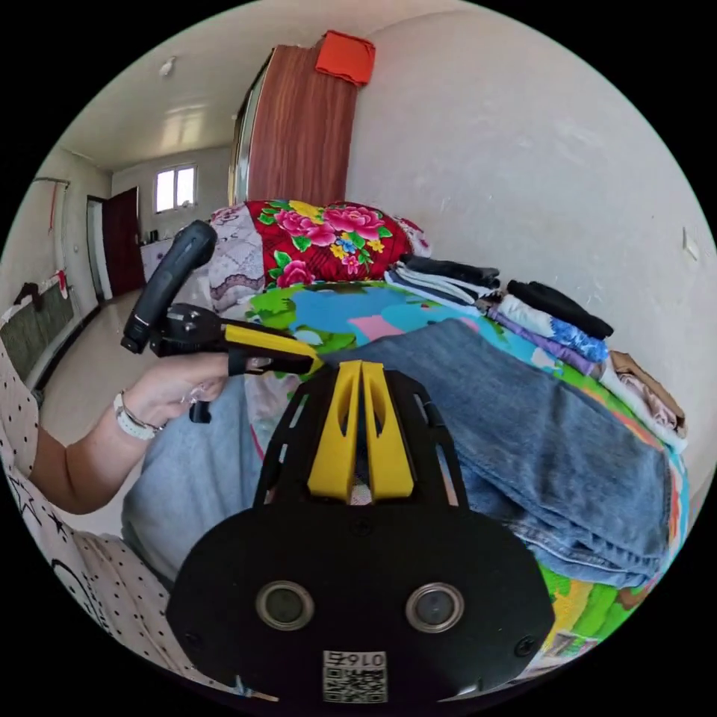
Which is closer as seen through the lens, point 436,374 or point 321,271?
point 436,374

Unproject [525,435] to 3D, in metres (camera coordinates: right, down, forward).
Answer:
(0.231, 0.097, 0.222)

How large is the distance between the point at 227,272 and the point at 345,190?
1.50 metres

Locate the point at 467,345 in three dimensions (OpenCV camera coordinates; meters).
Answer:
(0.229, -0.039, 0.394)

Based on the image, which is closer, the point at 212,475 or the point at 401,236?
the point at 212,475

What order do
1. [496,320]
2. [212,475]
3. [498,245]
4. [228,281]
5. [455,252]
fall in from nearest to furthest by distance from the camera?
[212,475], [228,281], [496,320], [498,245], [455,252]

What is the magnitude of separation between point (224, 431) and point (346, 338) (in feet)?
0.95

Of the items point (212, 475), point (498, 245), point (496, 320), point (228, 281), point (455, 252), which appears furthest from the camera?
point (455, 252)

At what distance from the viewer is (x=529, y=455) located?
194 mm

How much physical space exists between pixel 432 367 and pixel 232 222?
3.067 ft

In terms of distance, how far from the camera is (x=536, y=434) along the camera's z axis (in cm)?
22.0

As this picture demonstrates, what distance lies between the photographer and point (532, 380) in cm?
31.7

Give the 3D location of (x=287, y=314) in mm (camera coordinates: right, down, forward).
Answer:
(-173, -124, 504)

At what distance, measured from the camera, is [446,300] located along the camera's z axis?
0.72 meters

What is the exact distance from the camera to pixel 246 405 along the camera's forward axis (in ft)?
1.10

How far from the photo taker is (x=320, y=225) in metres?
0.82

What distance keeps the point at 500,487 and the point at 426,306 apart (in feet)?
2.07

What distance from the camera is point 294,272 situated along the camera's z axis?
65.0 cm

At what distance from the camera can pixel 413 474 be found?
6.3 cm

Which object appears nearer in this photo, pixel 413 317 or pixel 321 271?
pixel 413 317

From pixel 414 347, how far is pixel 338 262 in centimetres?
55.7

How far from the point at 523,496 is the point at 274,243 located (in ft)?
2.80

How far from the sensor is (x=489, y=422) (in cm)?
24.9
